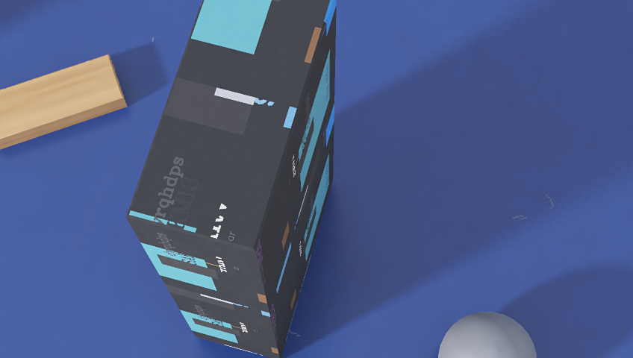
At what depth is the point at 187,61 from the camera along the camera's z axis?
12.76 inches

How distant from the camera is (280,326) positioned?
1.419 ft

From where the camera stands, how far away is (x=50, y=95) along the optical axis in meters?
0.501

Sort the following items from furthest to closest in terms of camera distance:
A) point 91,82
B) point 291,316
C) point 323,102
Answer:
1. point 91,82
2. point 291,316
3. point 323,102

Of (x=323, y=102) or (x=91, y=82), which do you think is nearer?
(x=323, y=102)

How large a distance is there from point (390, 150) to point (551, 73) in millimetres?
85

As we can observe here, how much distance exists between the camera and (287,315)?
1.484 ft

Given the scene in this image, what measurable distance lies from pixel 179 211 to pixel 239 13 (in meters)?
0.063

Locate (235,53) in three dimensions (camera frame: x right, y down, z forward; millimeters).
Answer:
(-24, -37, 325)

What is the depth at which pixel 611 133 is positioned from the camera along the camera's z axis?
50.5cm

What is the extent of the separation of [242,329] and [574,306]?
0.150 metres

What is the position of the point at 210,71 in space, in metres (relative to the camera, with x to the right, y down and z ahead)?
(-0.031, -0.031, 0.323)

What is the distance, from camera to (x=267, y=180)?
12.28 inches

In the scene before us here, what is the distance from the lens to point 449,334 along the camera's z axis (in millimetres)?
448

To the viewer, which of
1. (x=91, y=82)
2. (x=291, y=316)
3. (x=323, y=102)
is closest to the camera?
(x=323, y=102)

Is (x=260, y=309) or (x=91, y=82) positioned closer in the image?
(x=260, y=309)

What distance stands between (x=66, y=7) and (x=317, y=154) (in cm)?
18.8

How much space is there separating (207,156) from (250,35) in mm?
40

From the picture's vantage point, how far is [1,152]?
1.656 feet

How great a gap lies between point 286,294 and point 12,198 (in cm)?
15.0

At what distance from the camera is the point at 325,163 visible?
44.0 centimetres

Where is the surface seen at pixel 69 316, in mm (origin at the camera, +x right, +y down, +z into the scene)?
(-107, 60, 480)
